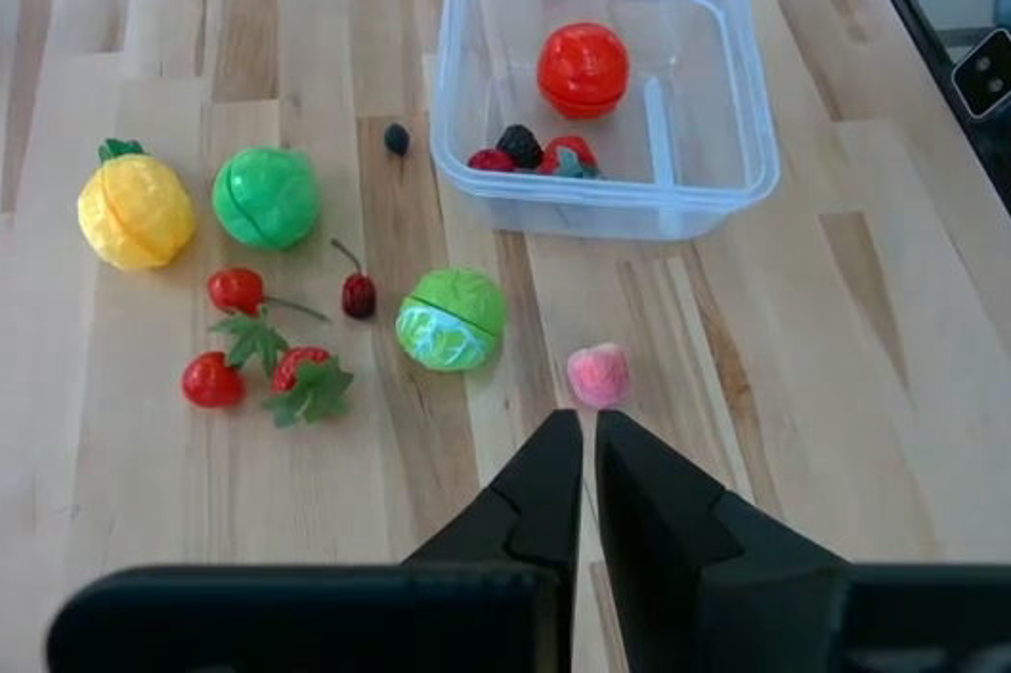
From the lighter green ball at <453, 308> to the round red fruit at <213, 383> it is 4.6 inches.
Measured point to point, the yellow fruit at <136, 207> and the strawberry at <310, 383> are 4.6 inches apart.
In reality, the lighter green ball at <453, 308> is 1.9 inches wide.
The strawberry at <310, 383> measures 1.3 inches across.
From the image, the width of the round red fruit at <213, 383> is estimated at 0.9 inches.
